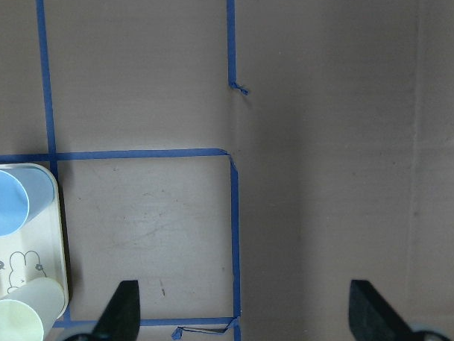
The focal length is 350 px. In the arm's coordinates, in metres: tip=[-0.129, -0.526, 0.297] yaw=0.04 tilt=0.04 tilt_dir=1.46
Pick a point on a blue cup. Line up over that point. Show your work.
Blue cup: pixel (16, 195)
Where the gripper would land: (230, 189)
Offset right in the picture ≈ -0.285 m
Offset up in the picture ≈ 0.000 m
Picture right, in the arm's axes = (cos(yaw), sin(yaw)) = (cos(0.04), sin(0.04)) = (0.999, 0.040)
Picture up, in the arm's axes = (-sin(yaw), cos(yaw)) = (-0.040, 0.999)
Move = offset right * picture right + offset up * picture up = -0.285 * (0.999, 0.040) + 0.000 * (-0.040, 0.999) = (-0.285, -0.011) m
New position = tip + move = (-0.129, -0.526) + (-0.285, -0.011) = (-0.414, -0.537) m
Length of the move = sqrt((-0.285)^2 + (-0.011)^2) = 0.285 m
Lined up before the move (within 0.02 m)? 0.285 >= 0.02, so no
